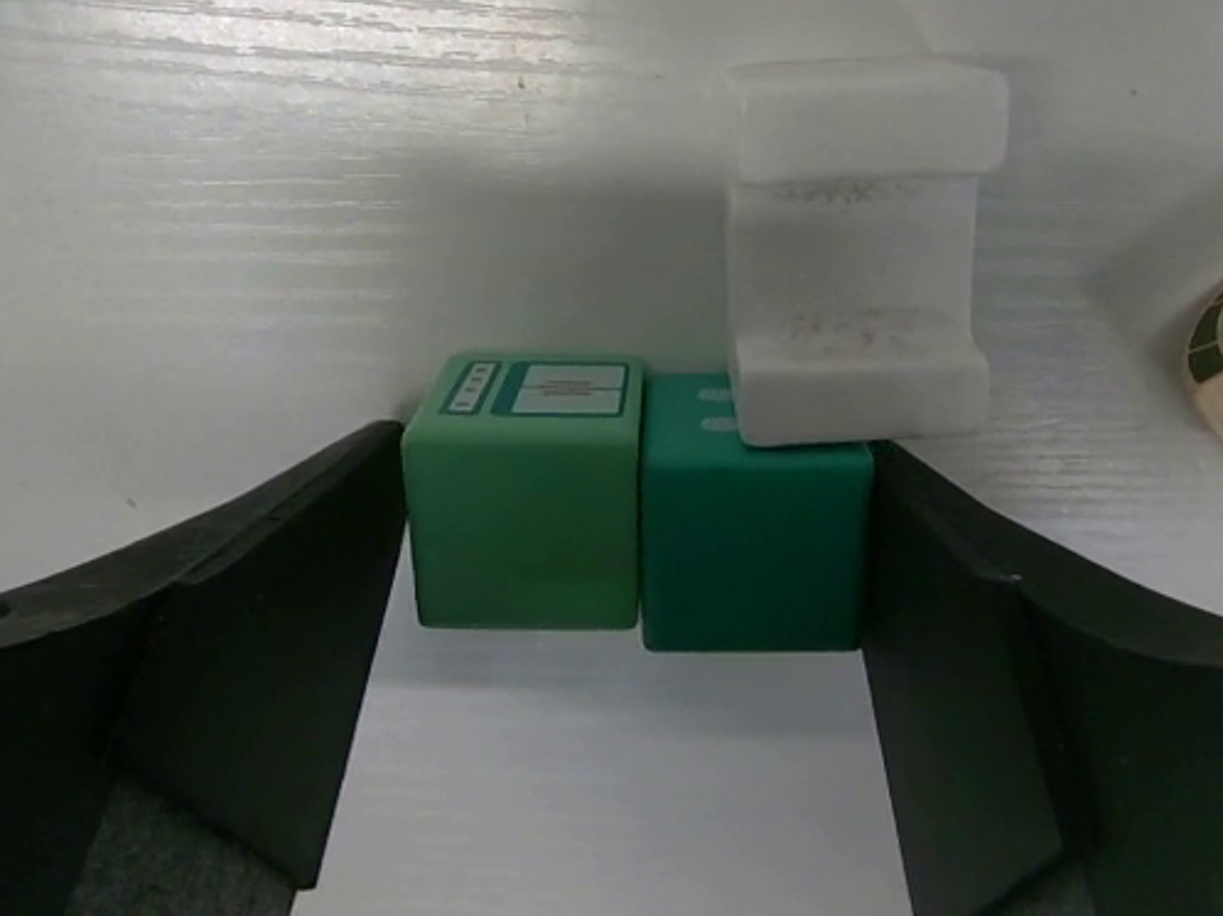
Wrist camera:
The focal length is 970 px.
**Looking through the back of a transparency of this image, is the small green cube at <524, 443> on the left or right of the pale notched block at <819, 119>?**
Right

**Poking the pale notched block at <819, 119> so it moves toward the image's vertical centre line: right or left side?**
Right

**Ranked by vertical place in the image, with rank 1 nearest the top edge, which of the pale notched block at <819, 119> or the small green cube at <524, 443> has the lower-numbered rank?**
The pale notched block

